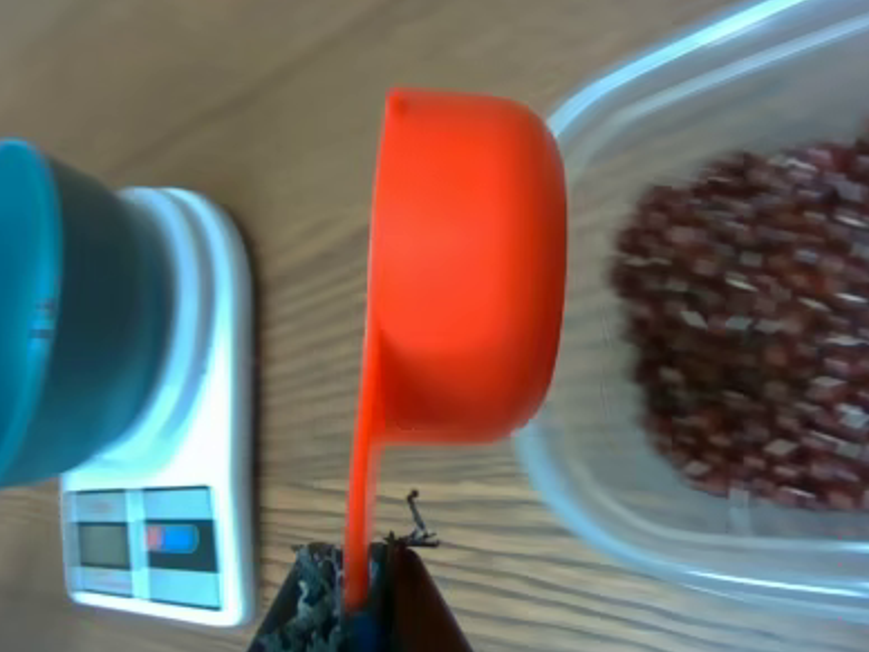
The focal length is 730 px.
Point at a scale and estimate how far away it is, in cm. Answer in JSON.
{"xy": [157, 552], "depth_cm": 35.7}
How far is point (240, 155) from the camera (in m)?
0.40
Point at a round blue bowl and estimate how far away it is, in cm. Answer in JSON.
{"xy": [59, 384], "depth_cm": 28.7}
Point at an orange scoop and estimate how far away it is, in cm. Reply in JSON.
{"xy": [466, 216], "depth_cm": 10.0}
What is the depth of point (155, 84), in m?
0.47
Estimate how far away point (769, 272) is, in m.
0.18
